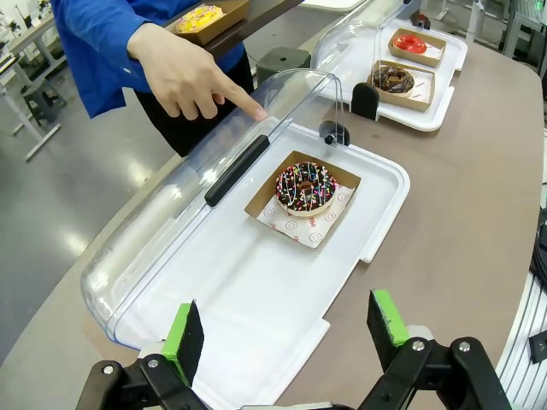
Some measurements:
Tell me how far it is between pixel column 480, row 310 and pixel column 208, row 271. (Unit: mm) Straight line: 416 millimeters.
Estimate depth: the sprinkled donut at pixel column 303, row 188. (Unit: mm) It's roughly 486 millimeters from the lens.
